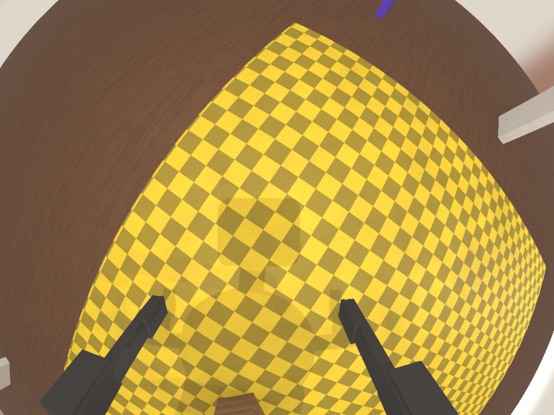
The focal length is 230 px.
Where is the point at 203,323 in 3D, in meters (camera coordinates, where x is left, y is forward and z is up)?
(0.049, 0.136, -0.078)

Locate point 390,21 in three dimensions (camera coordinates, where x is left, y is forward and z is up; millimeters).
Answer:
(-978, 1348, 1601)

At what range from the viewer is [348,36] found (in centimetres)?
126.5

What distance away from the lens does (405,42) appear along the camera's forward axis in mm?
1321

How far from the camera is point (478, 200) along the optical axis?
0.166 metres

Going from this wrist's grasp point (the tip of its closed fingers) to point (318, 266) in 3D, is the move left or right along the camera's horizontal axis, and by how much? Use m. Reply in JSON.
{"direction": "right", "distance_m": 0.043}

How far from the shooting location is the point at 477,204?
165 millimetres

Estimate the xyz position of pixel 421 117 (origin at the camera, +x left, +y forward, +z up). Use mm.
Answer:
(-132, 170, 82)

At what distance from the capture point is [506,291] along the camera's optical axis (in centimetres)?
15.9

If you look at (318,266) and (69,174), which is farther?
(69,174)

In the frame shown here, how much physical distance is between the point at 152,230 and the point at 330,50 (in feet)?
0.684

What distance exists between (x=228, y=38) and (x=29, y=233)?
1913 mm

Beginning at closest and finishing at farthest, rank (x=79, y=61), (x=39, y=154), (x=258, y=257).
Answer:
1. (x=258, y=257)
2. (x=39, y=154)
3. (x=79, y=61)

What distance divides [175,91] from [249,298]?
133.5cm

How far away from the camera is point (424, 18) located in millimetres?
1433

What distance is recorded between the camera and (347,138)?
0.159 m

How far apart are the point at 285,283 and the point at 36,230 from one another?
1.808m

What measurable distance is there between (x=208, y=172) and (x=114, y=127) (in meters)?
1.364

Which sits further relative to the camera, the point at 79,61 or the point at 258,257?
the point at 79,61

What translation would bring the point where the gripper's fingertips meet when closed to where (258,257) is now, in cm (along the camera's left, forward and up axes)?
(-0.3, 2.4, 2.6)

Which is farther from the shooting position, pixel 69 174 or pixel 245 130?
pixel 69 174

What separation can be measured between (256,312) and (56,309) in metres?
1.700

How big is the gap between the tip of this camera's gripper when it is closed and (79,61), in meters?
2.234

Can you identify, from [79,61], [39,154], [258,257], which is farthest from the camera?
[79,61]

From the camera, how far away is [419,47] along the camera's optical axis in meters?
1.335

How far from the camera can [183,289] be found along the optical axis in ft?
0.452
